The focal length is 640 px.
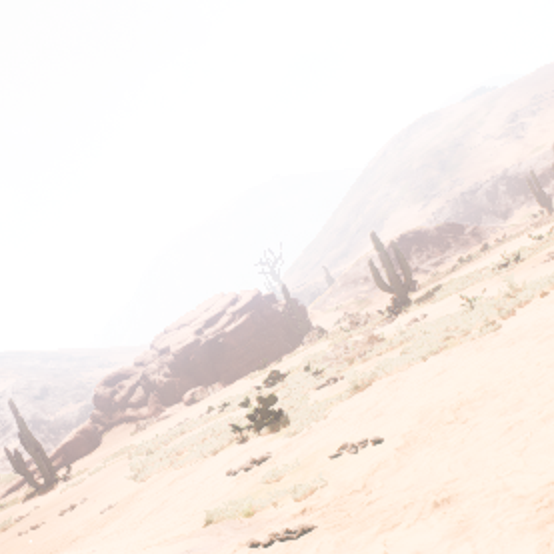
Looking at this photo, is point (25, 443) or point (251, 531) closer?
point (251, 531)

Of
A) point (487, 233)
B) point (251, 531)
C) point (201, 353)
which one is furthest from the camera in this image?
point (487, 233)

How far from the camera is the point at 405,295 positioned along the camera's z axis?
23.9 metres

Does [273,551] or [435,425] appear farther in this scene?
[435,425]

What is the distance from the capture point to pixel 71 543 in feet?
29.8

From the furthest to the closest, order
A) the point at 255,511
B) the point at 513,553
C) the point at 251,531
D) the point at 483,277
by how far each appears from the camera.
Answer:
the point at 483,277 > the point at 255,511 > the point at 251,531 > the point at 513,553

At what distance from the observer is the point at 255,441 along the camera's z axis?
10753 mm

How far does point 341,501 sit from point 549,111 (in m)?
81.8

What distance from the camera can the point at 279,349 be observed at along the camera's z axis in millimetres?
36238

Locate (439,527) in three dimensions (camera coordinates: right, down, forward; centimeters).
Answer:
(90, 145, 373)

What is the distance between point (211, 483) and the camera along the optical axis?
8673 mm

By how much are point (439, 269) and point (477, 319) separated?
32260 millimetres

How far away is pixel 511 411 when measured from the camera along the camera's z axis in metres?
5.84

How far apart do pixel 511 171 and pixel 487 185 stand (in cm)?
235

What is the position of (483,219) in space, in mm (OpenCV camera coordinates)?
(19319, -4848, 70226)

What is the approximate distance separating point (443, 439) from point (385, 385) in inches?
177

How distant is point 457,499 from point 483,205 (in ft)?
230

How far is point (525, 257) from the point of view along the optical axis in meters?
20.4

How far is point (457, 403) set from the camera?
703 centimetres

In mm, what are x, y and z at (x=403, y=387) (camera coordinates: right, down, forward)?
(1689, 1608, 9356)

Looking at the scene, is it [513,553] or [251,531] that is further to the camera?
[251,531]

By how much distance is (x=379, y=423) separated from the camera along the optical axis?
25.3 ft

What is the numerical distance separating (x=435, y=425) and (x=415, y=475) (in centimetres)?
140
